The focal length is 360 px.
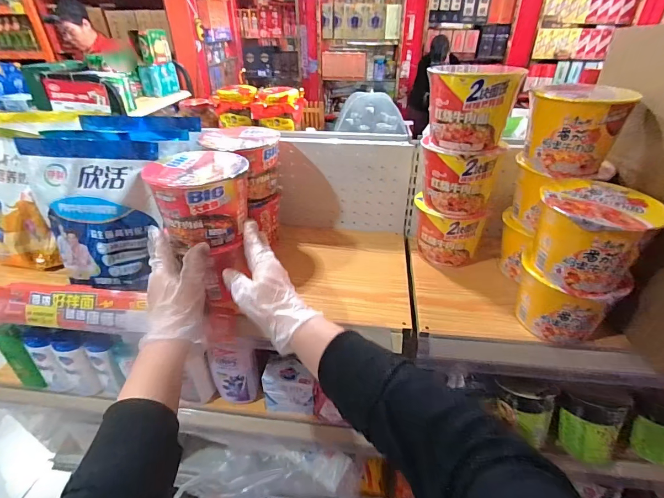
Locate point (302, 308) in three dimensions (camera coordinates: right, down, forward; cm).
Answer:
(-3.6, 7.3, 44.0)

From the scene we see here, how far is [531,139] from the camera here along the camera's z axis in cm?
52.5

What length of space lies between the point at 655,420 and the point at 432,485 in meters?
0.561

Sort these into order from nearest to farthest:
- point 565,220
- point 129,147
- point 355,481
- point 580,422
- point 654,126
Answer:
point 565,220 < point 654,126 < point 129,147 < point 580,422 < point 355,481

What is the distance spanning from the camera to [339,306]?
587mm

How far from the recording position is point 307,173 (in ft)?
2.438

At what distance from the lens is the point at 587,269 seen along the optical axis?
0.427 m

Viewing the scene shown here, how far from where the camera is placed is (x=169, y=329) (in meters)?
0.435

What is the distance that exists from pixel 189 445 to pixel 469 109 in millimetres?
1048

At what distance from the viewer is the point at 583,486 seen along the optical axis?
78.2 cm

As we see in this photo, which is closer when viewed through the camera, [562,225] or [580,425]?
[562,225]

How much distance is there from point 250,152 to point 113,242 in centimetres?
26.2

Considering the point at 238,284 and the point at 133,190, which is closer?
the point at 238,284

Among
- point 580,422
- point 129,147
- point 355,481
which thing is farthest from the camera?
point 355,481

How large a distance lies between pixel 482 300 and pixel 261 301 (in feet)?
1.299

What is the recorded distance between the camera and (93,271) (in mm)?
590

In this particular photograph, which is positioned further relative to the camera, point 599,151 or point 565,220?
point 599,151

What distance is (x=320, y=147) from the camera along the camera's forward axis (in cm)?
70.9

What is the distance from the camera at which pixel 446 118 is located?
0.529m

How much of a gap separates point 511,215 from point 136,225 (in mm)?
624

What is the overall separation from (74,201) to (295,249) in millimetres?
372

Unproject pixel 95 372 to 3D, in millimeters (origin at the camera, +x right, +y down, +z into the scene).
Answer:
(-473, 247, 719)

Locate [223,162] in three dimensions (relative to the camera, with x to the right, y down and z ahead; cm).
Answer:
(-16.1, -12.9, 52.7)
